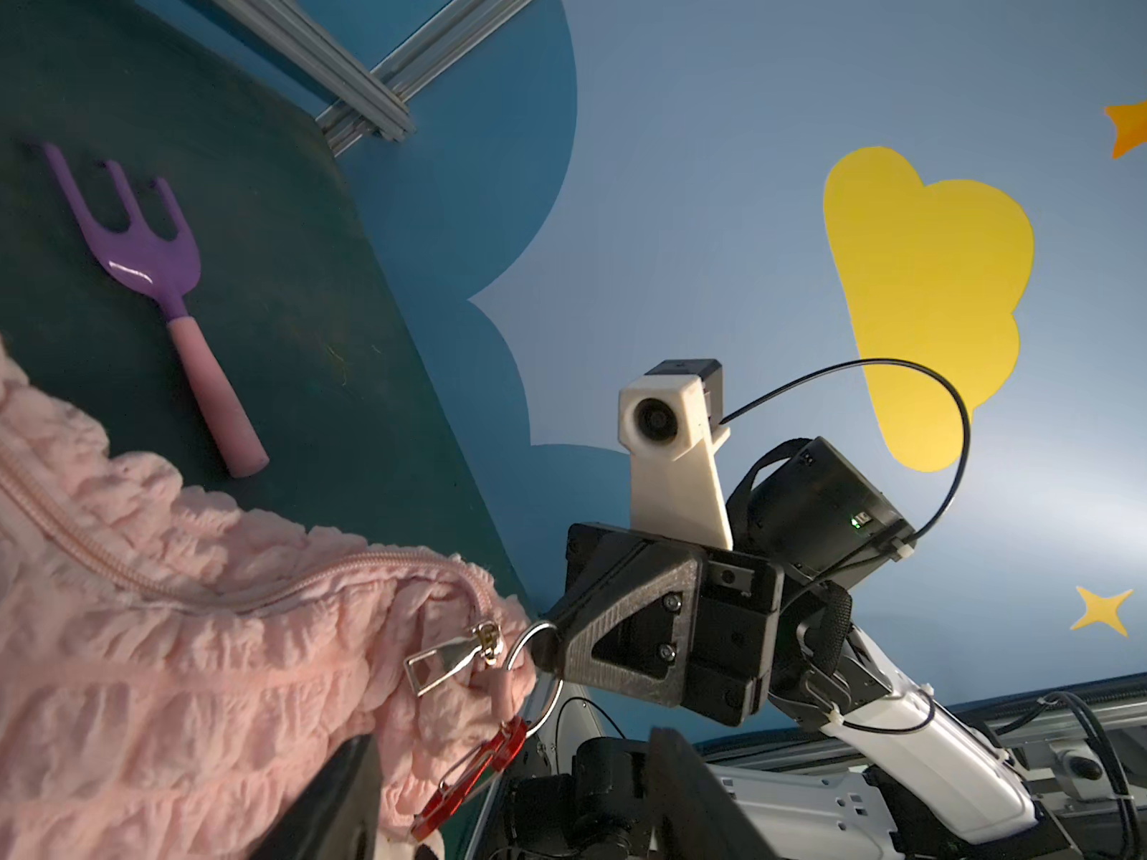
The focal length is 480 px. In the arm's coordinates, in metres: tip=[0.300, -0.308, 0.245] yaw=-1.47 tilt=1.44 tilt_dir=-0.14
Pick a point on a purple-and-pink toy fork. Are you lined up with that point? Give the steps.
Purple-and-pink toy fork: at (149, 264)
Spot straight below the gripper: (206, 812)
Error right in the image ≈ -0.102 m
Error up in the image ≈ 0.266 m
Image right, in the arm's axes = (cos(yaw), sin(yaw)) = (cos(-1.47), sin(-1.47)) = (0.101, -0.995)
Image up, in the arm's axes = (-sin(yaw), cos(yaw)) = (0.995, 0.101)
Move = error right × image right + error up × image up = -0.102 × (0.101, -0.995) + 0.266 × (0.995, 0.101) = (0.254, 0.128) m
Goal = tip + move = (0.300, -0.308) + (0.254, 0.128) = (0.554, -0.180) m
Length of the move = √(0.254² + 0.128²) = 0.284 m
Lined up (within 0.02 m)? 0.284 ≥ 0.02, so no
